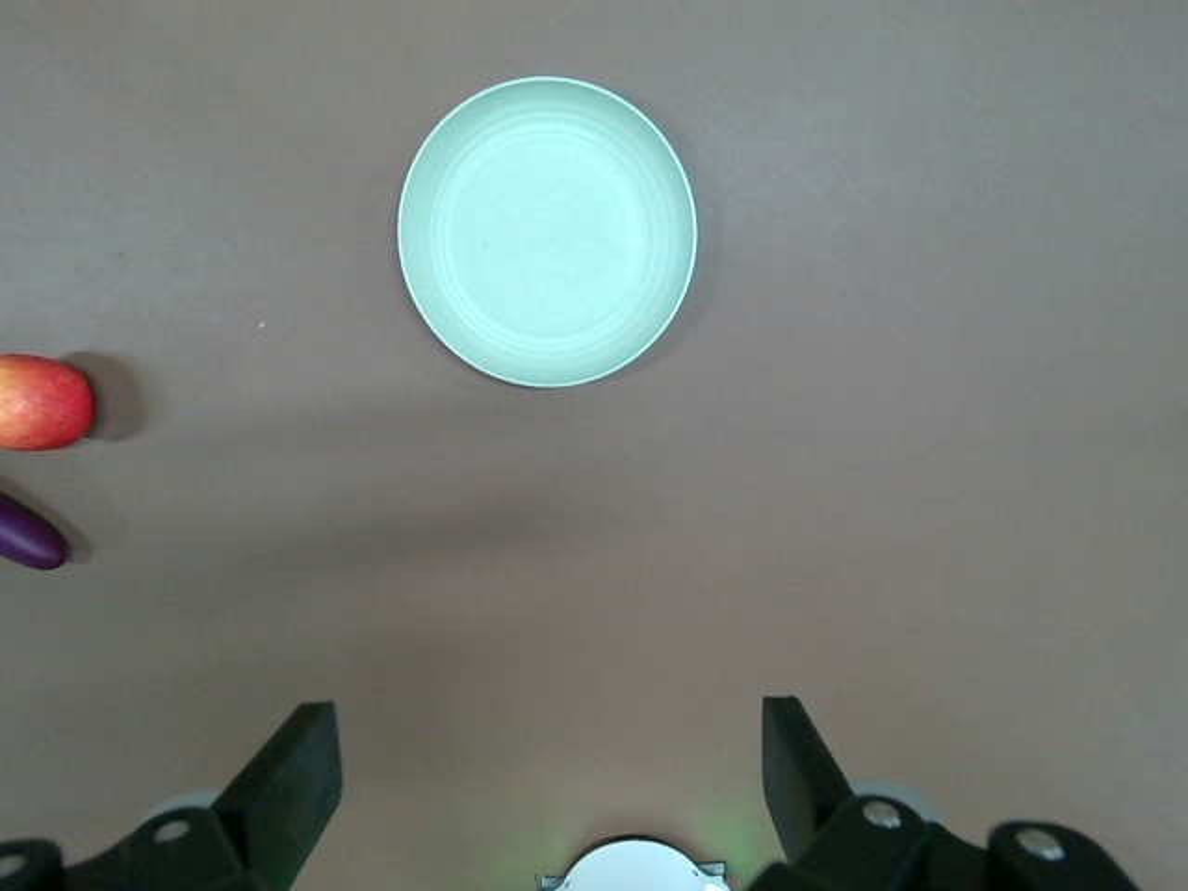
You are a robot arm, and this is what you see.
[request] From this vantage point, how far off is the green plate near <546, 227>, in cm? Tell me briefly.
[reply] Seen from the camera, the green plate near <546, 227> lies at a depth of 55.6 centimetres.
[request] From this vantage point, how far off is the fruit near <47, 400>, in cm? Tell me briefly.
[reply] Seen from the camera, the fruit near <47, 400> lies at a depth of 53.1 centimetres.
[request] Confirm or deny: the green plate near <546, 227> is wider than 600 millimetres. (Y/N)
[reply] N.
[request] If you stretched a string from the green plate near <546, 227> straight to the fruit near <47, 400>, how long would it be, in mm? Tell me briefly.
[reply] distance from the green plate near <546, 227> to the fruit near <47, 400> is roughly 396 millimetres
